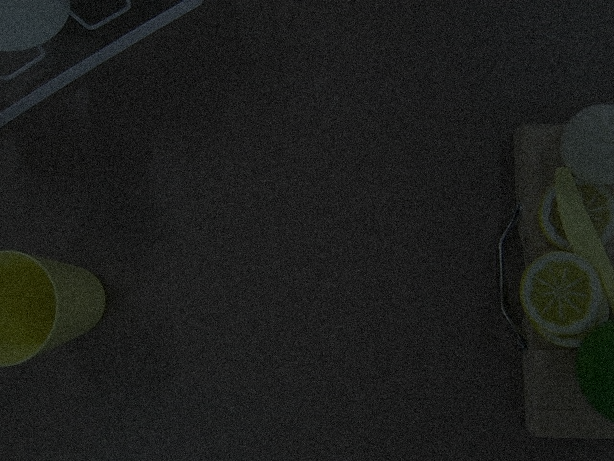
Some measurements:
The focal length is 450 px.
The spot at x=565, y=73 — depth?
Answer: 36.6 cm
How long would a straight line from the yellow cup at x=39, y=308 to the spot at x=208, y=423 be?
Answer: 16.2 cm
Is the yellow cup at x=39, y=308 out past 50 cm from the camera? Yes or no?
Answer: no
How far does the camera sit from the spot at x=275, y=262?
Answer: 36.4 cm
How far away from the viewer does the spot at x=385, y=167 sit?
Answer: 36.7 cm
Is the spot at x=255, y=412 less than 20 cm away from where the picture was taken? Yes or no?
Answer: no
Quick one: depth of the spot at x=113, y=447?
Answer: 35.6 cm
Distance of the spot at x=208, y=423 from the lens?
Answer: 35.4 cm
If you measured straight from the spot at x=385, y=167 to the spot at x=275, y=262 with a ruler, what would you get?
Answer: 11.9 cm
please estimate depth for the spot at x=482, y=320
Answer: 35.0 cm
